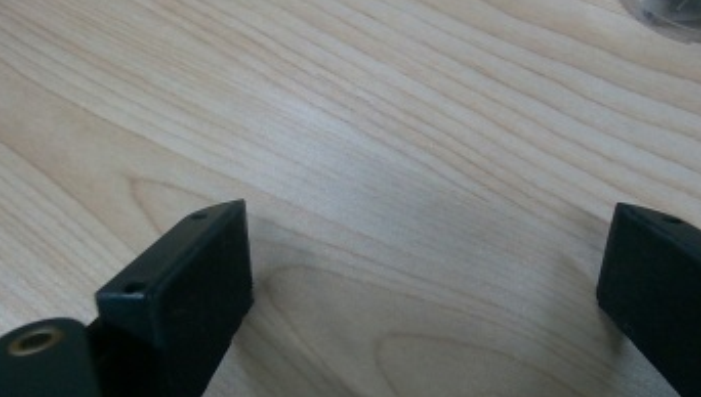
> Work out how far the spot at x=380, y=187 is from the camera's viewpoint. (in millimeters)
115
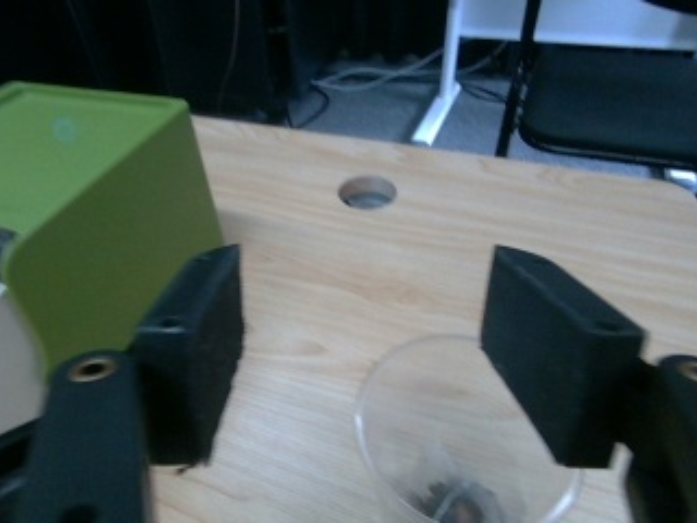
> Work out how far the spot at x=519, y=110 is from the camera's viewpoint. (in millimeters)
900
